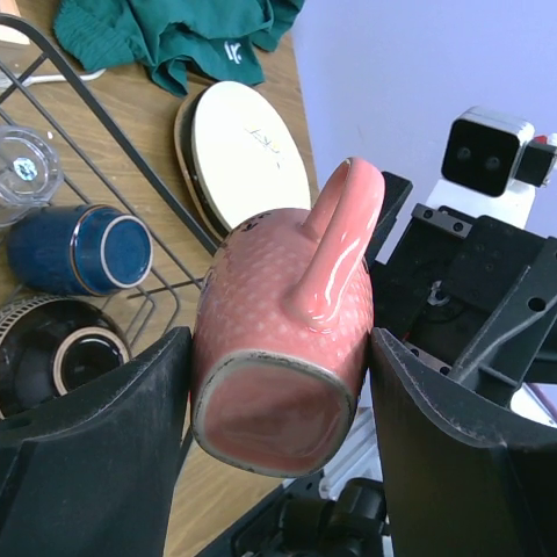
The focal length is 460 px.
**Question:** I'm about to grab the mug at pixel column 85, row 250. How wide is it, in centimeters? Answer in a sentence.
**Answer:** The mug at pixel column 85, row 250 has a width of 5.9 cm.

**Question:** How much length does the mug at pixel column 85, row 250 have, in centimeters? Answer in a sentence.
**Answer:** The physical length of the mug at pixel column 85, row 250 comes to roughly 9.6 cm.

**Question:** How far does the camera sit from the mug at pixel column 85, row 250, in centimeters? Answer in a sentence.
**Answer:** By my estimate, the mug at pixel column 85, row 250 is 28.7 cm from the camera.

